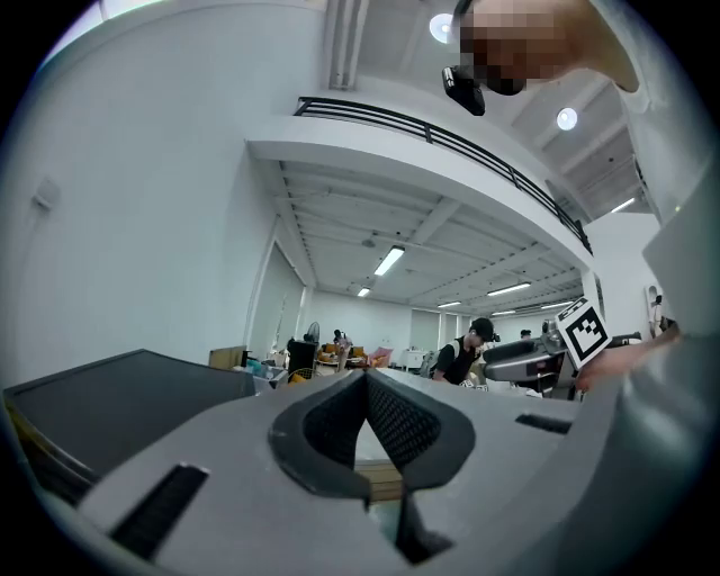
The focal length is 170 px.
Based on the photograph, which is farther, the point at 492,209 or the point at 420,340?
the point at 420,340

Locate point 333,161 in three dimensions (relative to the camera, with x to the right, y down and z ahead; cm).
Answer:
(-24.2, -105.4, 123.1)

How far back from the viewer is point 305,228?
2.818 m

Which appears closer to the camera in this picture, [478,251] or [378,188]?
[378,188]

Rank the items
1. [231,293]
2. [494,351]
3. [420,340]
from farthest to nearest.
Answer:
1. [420,340]
2. [231,293]
3. [494,351]

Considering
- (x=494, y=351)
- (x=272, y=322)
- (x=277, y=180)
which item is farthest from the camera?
(x=272, y=322)

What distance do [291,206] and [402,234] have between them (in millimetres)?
1748

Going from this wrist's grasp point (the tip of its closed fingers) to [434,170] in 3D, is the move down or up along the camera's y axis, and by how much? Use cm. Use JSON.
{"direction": "up", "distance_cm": 102.3}

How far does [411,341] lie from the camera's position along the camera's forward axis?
5.146 m

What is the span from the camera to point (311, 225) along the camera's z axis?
2694 millimetres

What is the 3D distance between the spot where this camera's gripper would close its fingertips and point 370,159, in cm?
152.3

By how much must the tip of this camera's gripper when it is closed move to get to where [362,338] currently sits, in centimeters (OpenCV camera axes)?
(1.0, 156.2, 501.7)

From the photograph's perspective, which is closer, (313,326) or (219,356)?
(219,356)

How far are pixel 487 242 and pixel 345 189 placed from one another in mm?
2324

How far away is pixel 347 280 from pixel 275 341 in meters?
2.754

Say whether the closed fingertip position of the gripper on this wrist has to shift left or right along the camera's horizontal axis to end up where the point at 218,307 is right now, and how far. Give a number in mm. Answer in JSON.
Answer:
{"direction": "left", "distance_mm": 1263}

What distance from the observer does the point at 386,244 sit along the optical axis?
3001 mm

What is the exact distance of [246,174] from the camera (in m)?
1.195

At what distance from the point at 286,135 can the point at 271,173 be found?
0.511m

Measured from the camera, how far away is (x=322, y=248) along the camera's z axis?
11.406 feet

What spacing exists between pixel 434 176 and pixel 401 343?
4.924m

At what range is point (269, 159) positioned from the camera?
1201mm

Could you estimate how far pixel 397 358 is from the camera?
5.179 m

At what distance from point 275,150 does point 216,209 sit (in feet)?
2.293

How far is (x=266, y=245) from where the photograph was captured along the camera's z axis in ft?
6.574

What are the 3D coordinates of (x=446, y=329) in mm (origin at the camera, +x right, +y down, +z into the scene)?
(2753, 1413, 5151)

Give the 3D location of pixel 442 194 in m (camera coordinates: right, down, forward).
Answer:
(0.755, -0.867, 1.391)
